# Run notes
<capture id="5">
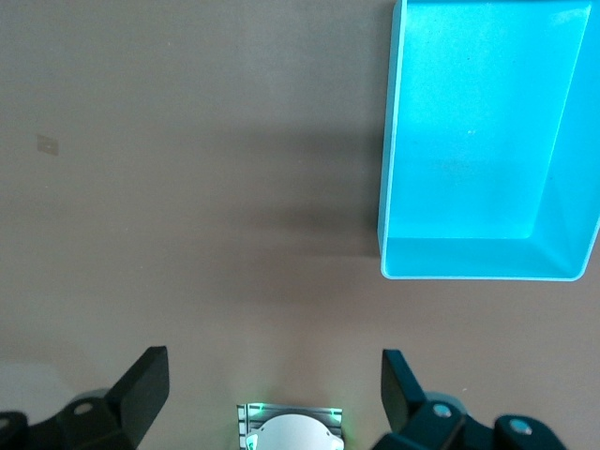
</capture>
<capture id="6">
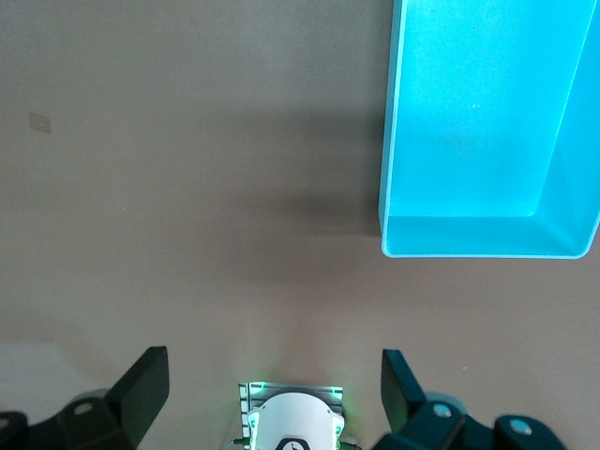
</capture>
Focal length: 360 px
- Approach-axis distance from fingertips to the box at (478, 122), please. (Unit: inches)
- To be level with the box at (478, 122), the gripper must still advance 12.2 inches.
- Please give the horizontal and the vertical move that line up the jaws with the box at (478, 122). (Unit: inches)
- To aim the arm at the box at (478, 122), jog it 9.3 inches to the right and 6.2 inches up.
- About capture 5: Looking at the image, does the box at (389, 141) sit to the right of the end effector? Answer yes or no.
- yes
